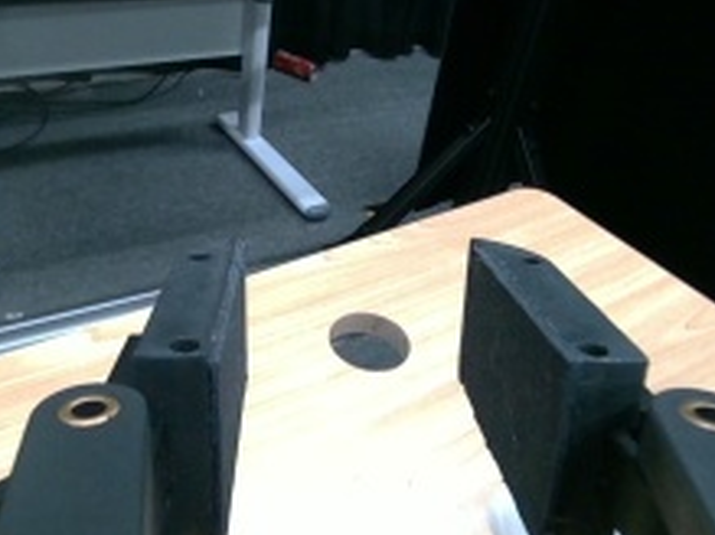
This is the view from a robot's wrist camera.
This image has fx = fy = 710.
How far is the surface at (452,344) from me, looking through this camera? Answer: ~45.2 centimetres
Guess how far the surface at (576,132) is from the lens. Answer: ~149.1 centimetres
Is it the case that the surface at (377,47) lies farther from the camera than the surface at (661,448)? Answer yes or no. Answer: yes
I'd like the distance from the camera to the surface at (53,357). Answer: ~38.5 centimetres
